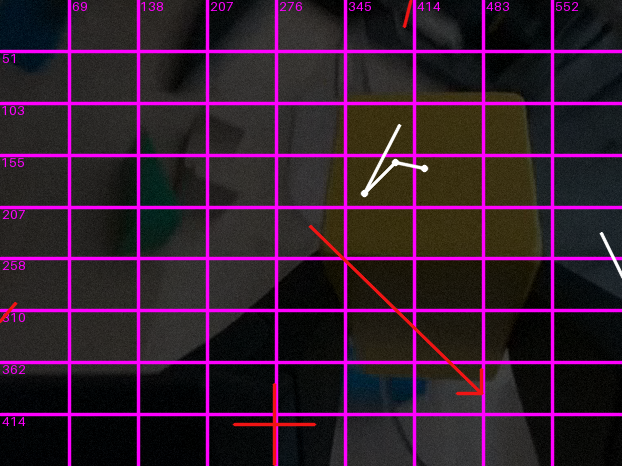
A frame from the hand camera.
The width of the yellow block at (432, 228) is 31 millimeters.
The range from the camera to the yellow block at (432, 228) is 78 millimeters.
